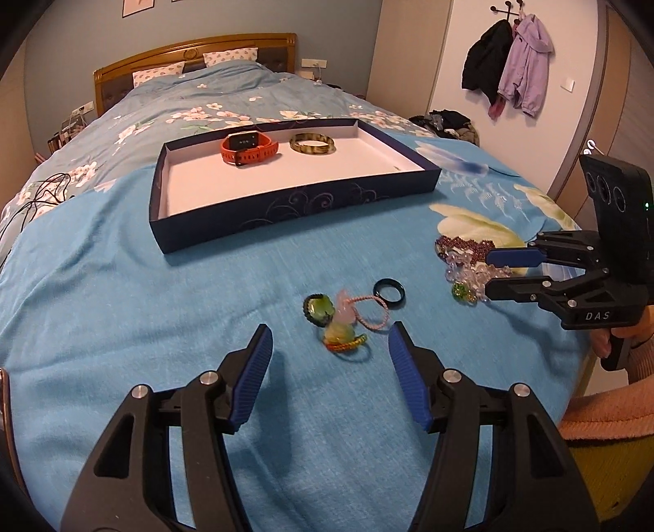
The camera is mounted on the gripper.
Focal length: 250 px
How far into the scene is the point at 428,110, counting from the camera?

The point at 428,110 sits about 1.70 metres away.

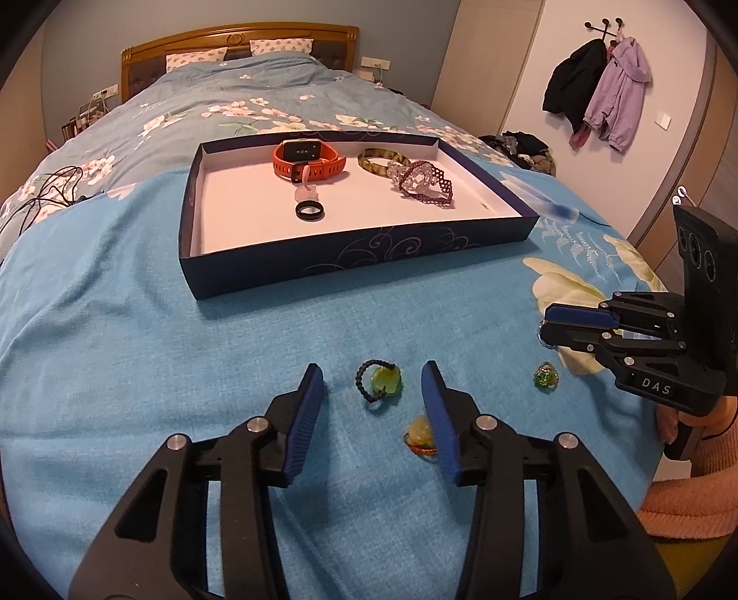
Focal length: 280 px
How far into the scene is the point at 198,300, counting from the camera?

The point at 198,300 sits about 0.14 metres away.

